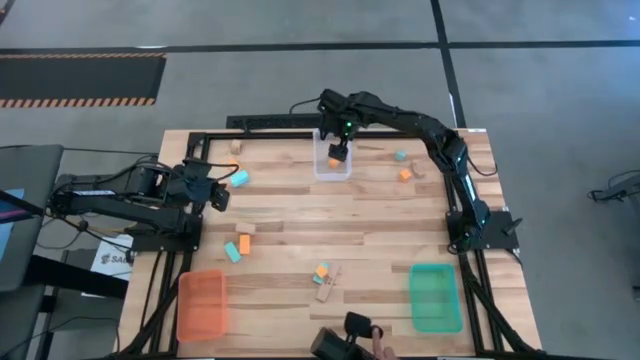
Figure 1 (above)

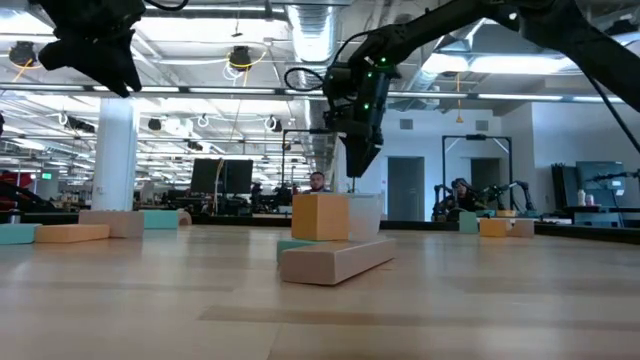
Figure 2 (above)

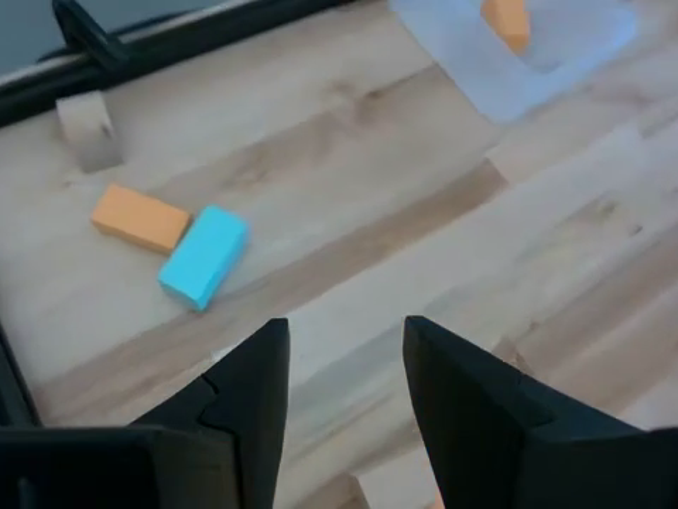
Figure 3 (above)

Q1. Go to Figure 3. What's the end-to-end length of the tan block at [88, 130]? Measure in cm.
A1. About 5.3 cm.

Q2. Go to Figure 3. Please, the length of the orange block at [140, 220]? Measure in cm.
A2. About 6.1 cm.

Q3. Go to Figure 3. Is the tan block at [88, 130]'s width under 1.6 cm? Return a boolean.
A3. False

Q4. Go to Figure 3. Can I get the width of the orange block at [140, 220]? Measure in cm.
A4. About 3.3 cm.

